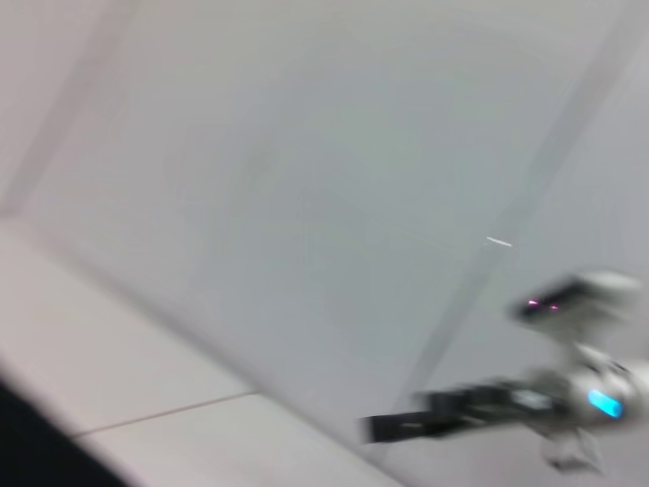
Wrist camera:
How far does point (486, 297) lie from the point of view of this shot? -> The camera is 800 millimetres from point (486, 297).
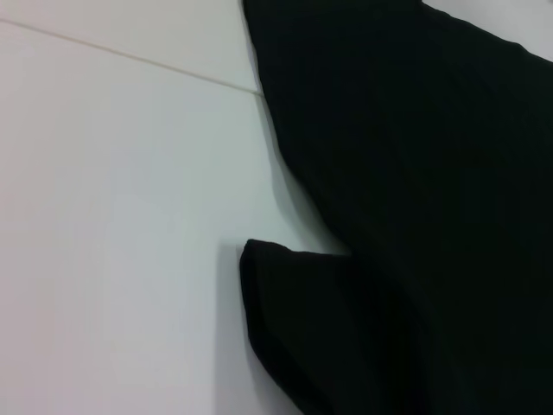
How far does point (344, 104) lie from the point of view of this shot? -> The camera is 395 millimetres from point (344, 104).
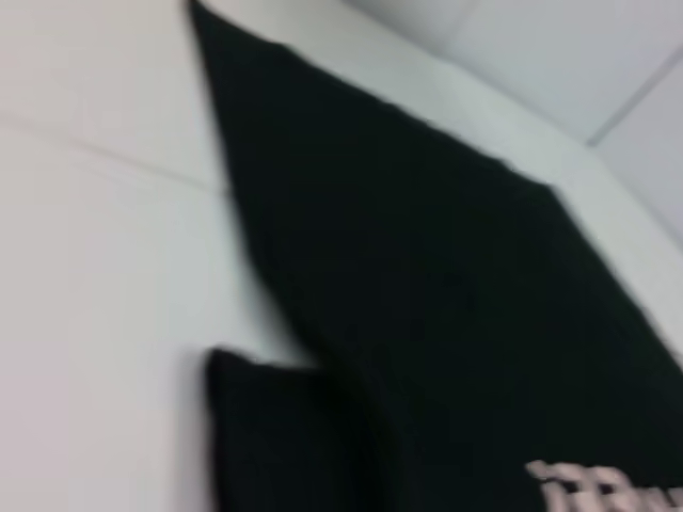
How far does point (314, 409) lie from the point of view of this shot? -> The camera is 316 millimetres from point (314, 409).
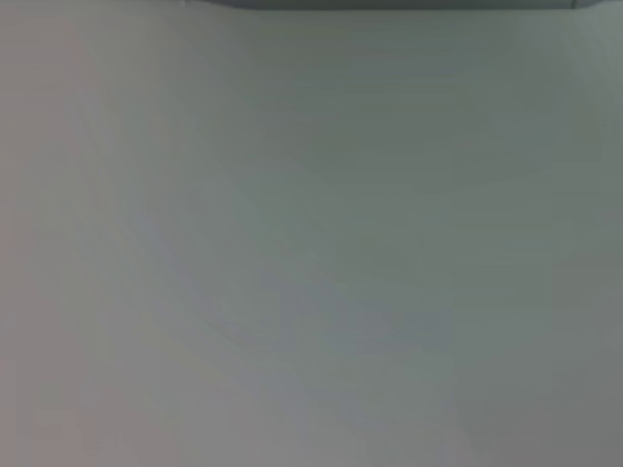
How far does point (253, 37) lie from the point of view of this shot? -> The camera is 701 millimetres from point (253, 37).
